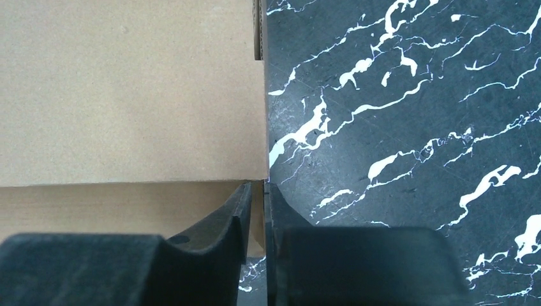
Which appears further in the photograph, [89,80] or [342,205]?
[342,205]

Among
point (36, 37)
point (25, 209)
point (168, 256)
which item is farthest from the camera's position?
point (25, 209)

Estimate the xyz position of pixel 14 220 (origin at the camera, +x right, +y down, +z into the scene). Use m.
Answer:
(-0.181, 0.045, 0.193)

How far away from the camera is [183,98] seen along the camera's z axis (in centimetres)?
13.8

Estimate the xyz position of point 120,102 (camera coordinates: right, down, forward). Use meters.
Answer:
(-0.075, -0.027, 0.138)

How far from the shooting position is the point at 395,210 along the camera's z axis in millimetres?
206

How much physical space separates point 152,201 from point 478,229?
24.2 cm

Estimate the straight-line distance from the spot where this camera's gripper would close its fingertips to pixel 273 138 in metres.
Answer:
0.062

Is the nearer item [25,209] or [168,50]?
[168,50]

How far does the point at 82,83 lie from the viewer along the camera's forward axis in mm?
137

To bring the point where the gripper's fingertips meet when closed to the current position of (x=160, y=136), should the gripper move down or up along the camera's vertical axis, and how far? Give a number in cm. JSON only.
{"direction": "up", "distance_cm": 2.7}

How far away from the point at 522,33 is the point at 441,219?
149 millimetres

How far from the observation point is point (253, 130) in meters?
0.139

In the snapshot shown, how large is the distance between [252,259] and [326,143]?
4.01 inches

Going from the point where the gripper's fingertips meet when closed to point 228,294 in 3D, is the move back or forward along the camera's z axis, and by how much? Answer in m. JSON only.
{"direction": "back", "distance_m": 0.072}

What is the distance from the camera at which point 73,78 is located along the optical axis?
5.40 inches

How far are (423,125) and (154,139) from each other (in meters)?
0.184

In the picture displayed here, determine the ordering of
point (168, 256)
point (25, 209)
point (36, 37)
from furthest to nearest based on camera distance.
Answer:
point (25, 209)
point (36, 37)
point (168, 256)

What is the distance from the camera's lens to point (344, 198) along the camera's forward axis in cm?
20.5

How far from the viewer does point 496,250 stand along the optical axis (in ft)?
0.683

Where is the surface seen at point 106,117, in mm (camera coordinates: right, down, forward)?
(-83, -19, 138)

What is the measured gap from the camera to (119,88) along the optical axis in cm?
13.8

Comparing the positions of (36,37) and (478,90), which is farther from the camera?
(478,90)

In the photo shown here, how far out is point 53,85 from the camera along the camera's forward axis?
137 mm

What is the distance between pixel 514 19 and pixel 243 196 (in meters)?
0.239

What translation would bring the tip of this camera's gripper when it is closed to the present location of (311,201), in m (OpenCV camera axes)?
(0.037, 0.016, 0.055)

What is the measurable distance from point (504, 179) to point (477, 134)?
0.040 m
